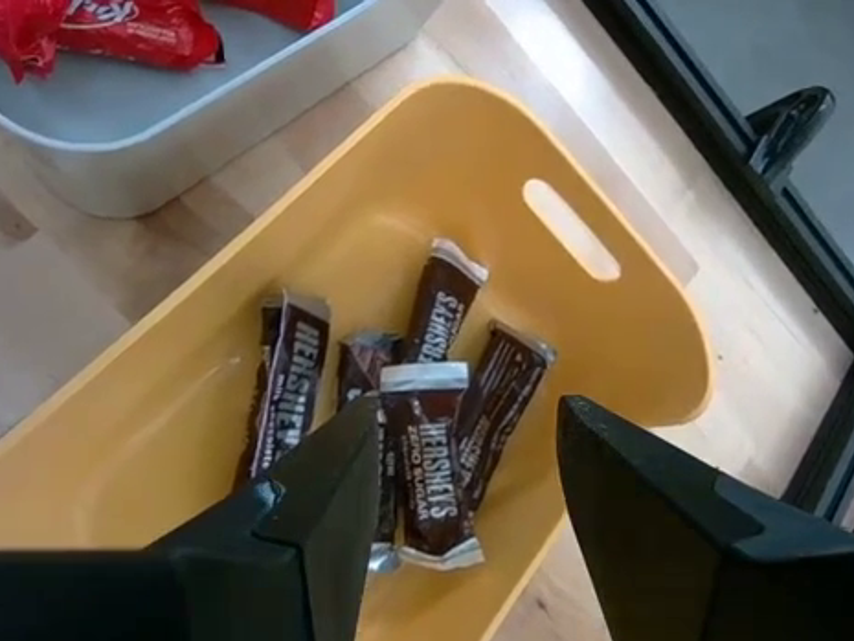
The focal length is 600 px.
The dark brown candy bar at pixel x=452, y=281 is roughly 2 cm across.
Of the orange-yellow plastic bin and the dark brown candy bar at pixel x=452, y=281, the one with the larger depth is the dark brown candy bar.
